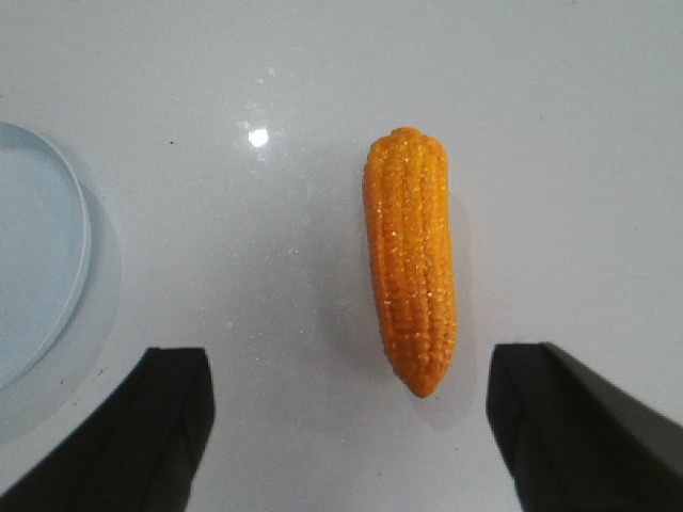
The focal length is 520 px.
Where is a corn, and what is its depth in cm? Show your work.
Pixel: (411, 272)
Endpoints: (402, 127), (418, 395)
Apparent span = √((418 − 402)² + (395 − 127)²) = 268 px
Actual span ≈ 14.0 cm
Depth = focal length × actual span / apparent span = 520 × 14.0 / 268 = 27.2 cm
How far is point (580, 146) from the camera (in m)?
0.313
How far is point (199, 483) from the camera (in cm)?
28.1
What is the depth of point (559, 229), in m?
0.300
